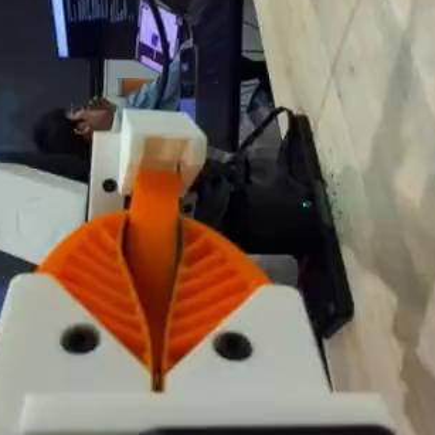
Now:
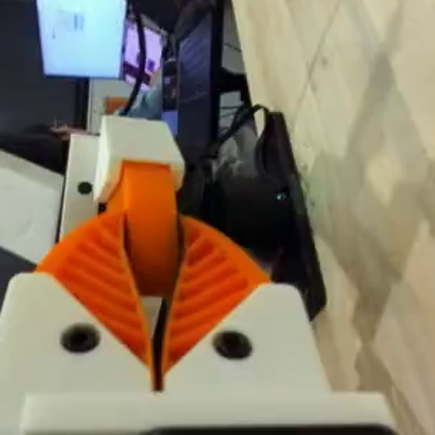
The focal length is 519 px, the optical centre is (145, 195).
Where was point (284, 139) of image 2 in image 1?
[308, 144]
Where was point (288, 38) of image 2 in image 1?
[312, 39]
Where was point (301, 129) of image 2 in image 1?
[325, 134]
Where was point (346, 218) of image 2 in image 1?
[374, 232]
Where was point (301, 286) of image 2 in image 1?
[326, 296]
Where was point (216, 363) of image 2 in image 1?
on the gripper
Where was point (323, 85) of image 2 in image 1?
[350, 93]
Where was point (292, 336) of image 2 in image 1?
on the gripper
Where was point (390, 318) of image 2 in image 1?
[419, 338]
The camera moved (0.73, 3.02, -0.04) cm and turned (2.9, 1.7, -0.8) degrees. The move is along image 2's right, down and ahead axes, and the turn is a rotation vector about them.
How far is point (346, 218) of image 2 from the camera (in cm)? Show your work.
In image 1: (374, 232)
Lens distortion: small
Corrected for the turn = (374, 232) rotated by (-2.9, -1.7, 0.8) degrees = (356, 261)
Parallax in y = 261 - 218 = 43 px
Pixels from centre = 261 - 195 = 66 px
Depth = (focal length * move down - pixels from centre * move ahead) / parallax = (519 * 3.02 - 66 * (-0.04)) / 43 = (1567.38 - (-2.64)) / 43 = 1570.02 / 43 = 36.5 cm
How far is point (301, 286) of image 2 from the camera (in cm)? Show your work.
In image 1: (326, 296)
Lens distortion: small
Corrected for the turn = (326, 296) rotated by (-2.9, -1.7, 0.8) degrees = (309, 325)
Parallax in y = 325 - 286 = 39 px
Pixels from centre = 325 - 195 = 130 px
Depth = (focal length * move down - pixels from centre * move ahead) / parallax = (519 * 3.02 - 130 * (-0.04)) / 39 = (1567.38 - (-5.2)) / 39 = 1572.58 / 39 = 40.3 cm
